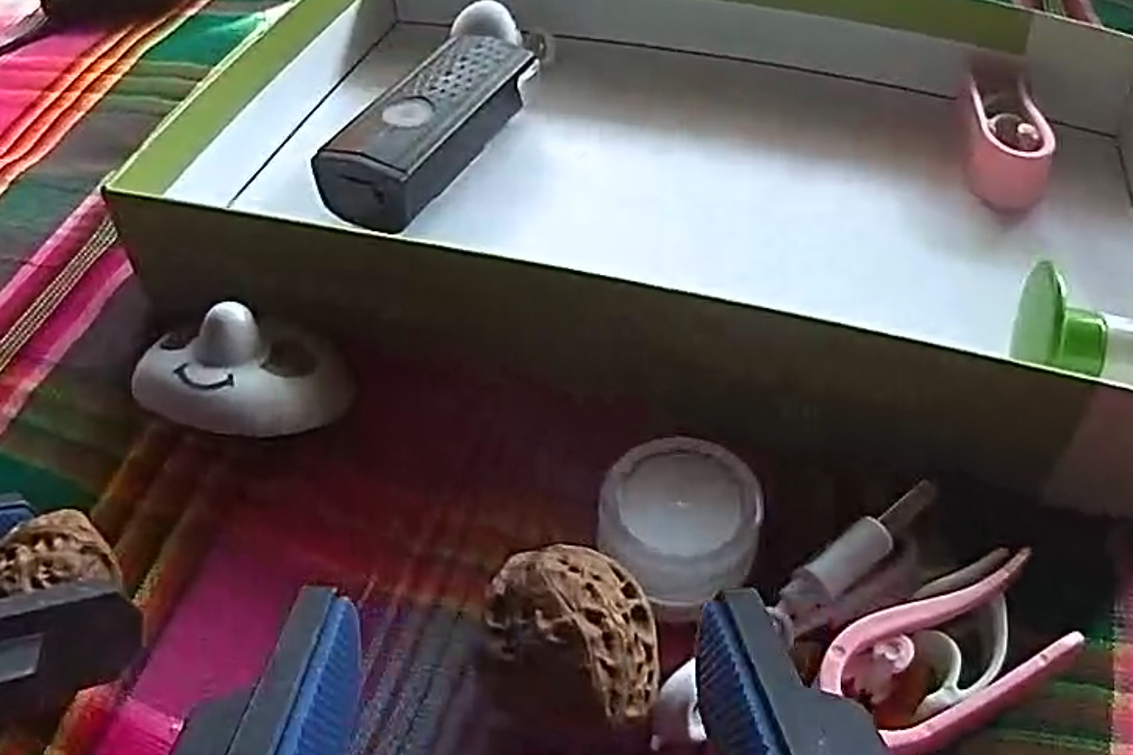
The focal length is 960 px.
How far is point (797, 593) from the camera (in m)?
0.15
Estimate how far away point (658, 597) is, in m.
0.15
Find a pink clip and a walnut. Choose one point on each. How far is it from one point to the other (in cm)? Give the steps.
Pink clip: at (1007, 132), depth ≈ 22.8 cm
Walnut: at (564, 619), depth ≈ 12.8 cm
Gap across the image ≈ 15.9 cm
Depth gap = 22.8 − 12.8 = 10.0 cm
Straight-line distance = √(gap across the image² + depth gap²) = √(15.9² + 10.0²) = 18.8 cm
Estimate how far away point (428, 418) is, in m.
0.19
